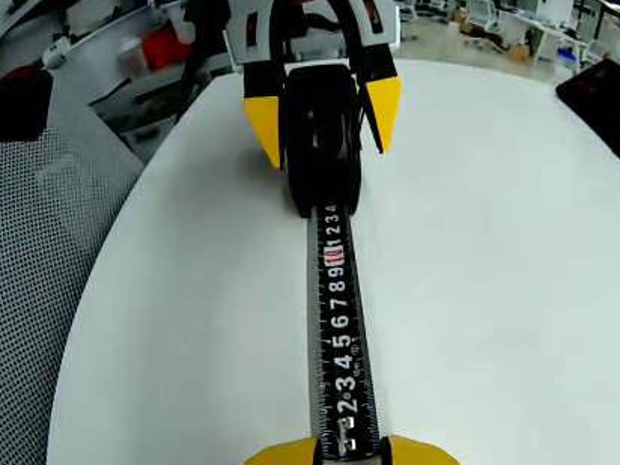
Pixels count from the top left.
**Does a 9 millimeters opening suffice to grasp the tape measure seen at x=343, y=378 across its width?**
No.

**Estimate depth: the tape measure seen at x=343, y=378.**
132 millimeters from the camera.

